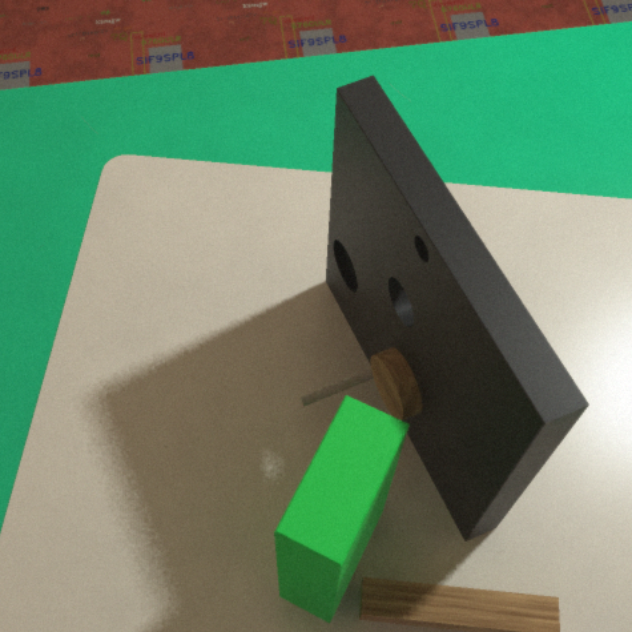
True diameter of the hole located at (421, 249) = 1.3 centimetres
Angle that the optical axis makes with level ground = 62 deg
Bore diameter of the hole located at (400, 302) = 2.8 centimetres
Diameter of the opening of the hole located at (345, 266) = 3.4 centimetres
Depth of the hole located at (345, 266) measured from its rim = 0.6 centimetres
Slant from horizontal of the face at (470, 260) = 0 deg
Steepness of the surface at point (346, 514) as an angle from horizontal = 0 deg
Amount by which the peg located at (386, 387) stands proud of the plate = 1.2 centimetres
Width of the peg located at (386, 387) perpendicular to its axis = 4.0 centimetres
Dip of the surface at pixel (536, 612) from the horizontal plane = 0 deg
